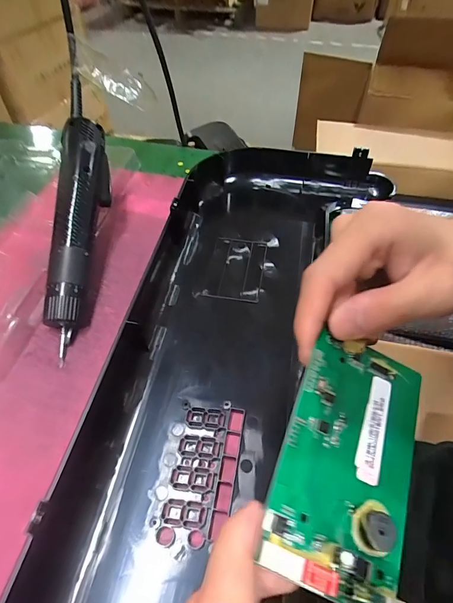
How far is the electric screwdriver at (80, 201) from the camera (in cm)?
32.0
